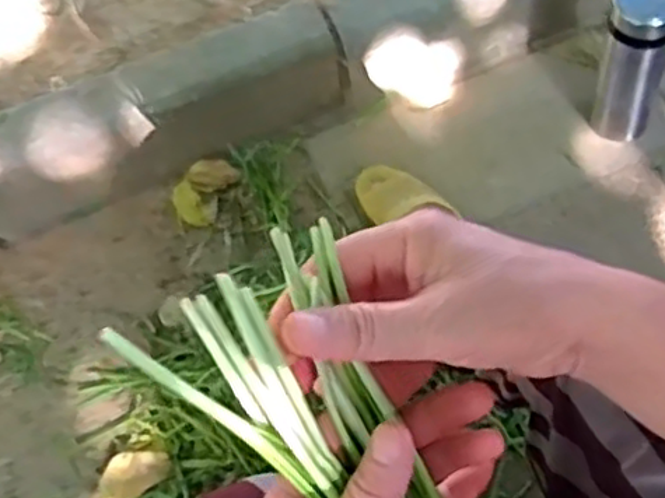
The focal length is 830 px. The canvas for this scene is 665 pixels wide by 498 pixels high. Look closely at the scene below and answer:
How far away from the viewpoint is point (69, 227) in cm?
117.1

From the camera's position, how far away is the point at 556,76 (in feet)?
3.967

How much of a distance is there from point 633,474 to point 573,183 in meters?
0.652

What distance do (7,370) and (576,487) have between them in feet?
2.529

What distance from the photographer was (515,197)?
109.7cm

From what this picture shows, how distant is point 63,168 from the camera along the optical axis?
1.078 m

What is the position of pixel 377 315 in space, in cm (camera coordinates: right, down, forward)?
(1.9, 2.6, 32.8)

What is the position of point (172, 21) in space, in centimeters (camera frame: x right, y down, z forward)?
(-21.9, -32.0, 119.9)

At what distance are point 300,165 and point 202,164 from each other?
0.436ft

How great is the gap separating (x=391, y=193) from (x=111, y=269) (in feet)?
1.239

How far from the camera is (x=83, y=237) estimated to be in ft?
3.800

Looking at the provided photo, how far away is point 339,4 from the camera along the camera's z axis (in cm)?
111.7

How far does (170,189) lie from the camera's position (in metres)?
1.163

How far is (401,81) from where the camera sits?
118.9cm

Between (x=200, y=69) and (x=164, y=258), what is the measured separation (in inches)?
9.81

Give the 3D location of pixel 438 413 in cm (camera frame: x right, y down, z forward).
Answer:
(4.9, 7.4, 37.0)

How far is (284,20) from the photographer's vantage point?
1.121 meters
